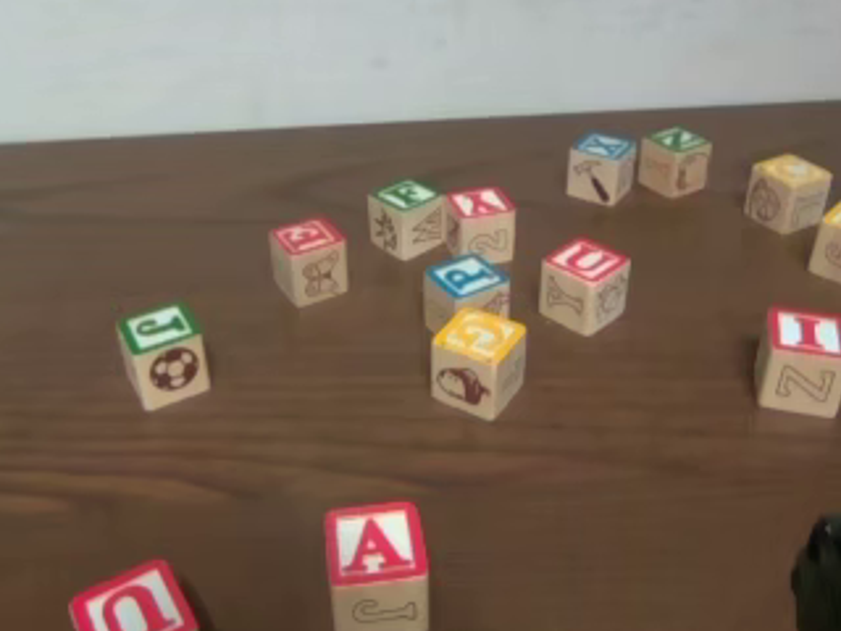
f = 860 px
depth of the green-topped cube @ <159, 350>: 36cm
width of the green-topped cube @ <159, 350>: 3cm
